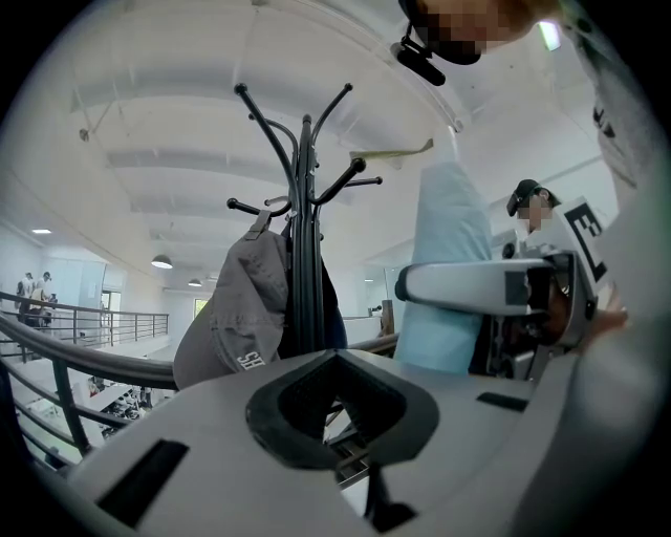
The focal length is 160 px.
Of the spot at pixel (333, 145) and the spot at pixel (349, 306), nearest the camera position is the spot at pixel (333, 145).
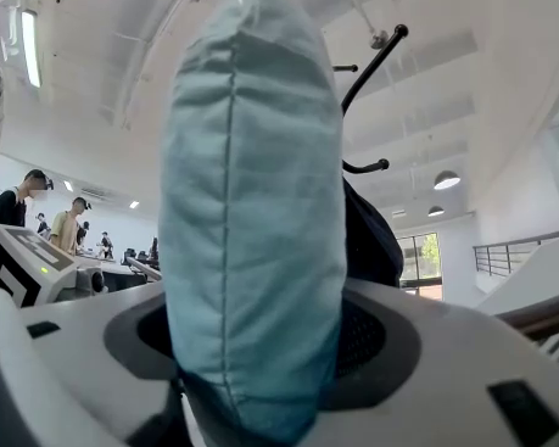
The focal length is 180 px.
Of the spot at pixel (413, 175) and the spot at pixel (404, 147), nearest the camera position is the spot at pixel (404, 147).
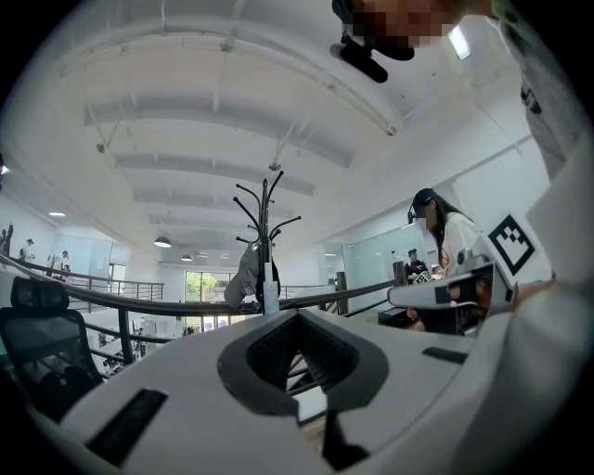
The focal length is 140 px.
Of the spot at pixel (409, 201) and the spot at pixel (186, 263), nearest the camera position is the spot at pixel (409, 201).
